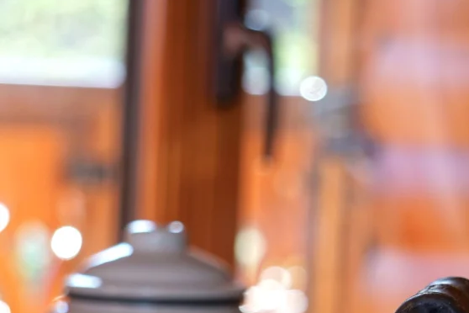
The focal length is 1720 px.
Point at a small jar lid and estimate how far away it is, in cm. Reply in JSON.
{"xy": [155, 269], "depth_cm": 91.4}
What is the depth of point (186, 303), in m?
0.90
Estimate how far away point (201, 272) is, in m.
0.93
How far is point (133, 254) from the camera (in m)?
0.93
